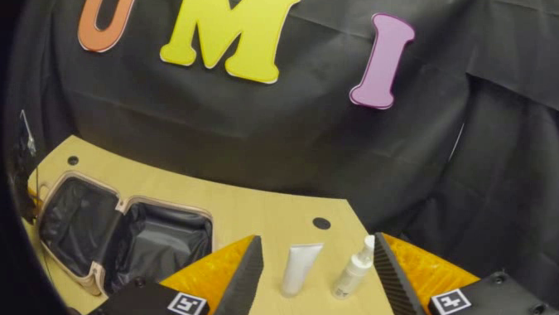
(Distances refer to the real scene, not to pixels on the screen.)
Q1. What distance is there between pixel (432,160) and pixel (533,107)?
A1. 45.4 cm

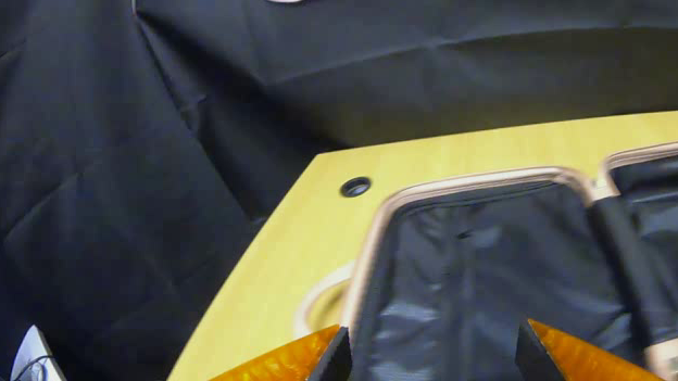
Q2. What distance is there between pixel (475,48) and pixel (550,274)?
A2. 39.3 cm

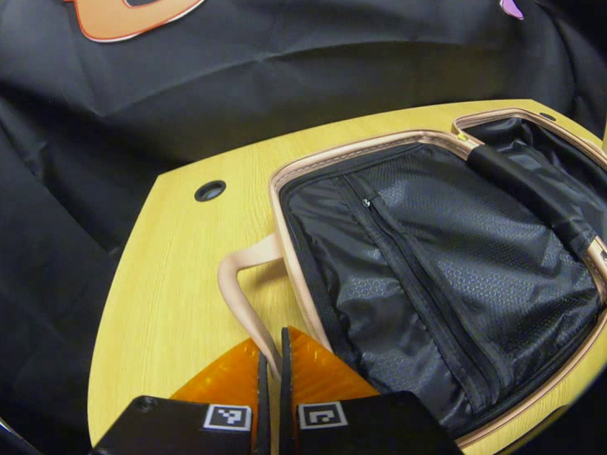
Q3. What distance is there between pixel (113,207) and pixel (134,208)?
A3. 5.2 cm

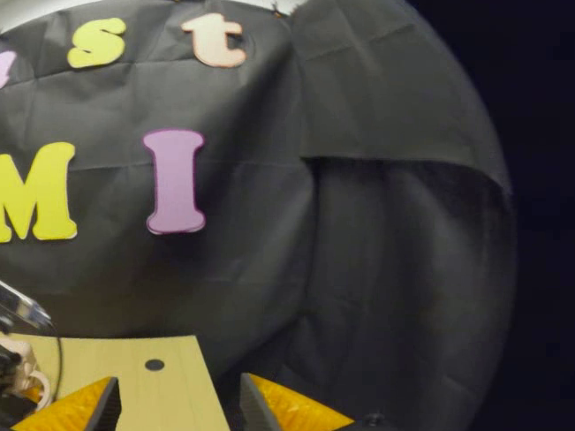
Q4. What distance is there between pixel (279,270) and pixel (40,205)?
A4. 74.3 cm

